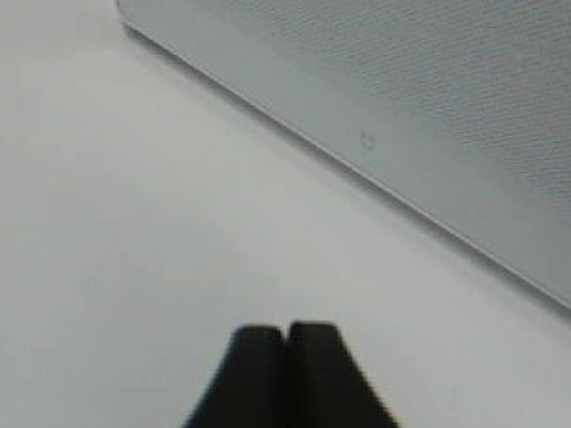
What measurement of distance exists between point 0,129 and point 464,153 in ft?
0.779

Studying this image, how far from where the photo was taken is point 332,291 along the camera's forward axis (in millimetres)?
423

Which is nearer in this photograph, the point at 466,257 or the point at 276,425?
the point at 276,425

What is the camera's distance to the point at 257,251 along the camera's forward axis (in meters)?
0.435

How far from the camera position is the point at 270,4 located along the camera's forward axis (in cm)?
42.1

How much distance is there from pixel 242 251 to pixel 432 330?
0.094 meters

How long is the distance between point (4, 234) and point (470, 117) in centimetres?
22.0

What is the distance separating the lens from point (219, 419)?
0.093 metres

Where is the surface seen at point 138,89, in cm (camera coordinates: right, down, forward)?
(-7.9, -6.7, 49.5)

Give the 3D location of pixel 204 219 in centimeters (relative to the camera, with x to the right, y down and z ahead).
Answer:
(-3.9, 0.3, 44.5)

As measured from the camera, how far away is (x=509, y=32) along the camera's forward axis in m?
0.336

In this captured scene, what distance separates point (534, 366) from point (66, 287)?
0.207 m

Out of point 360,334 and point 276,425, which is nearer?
point 276,425

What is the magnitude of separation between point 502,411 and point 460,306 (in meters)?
0.051

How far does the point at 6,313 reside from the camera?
0.411 meters

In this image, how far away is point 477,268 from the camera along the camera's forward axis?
43.3 centimetres

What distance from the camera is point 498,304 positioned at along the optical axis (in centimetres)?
42.1

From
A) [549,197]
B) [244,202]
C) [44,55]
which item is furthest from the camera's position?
[44,55]

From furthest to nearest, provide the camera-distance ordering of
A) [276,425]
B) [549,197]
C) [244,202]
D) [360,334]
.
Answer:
1. [244,202]
2. [360,334]
3. [549,197]
4. [276,425]

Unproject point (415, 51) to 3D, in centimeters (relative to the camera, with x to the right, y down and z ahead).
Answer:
(5.3, -6.6, 37.6)

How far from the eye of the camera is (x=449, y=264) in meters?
0.434

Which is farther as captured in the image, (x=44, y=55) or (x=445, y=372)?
(x=44, y=55)

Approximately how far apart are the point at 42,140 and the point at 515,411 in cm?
26.1
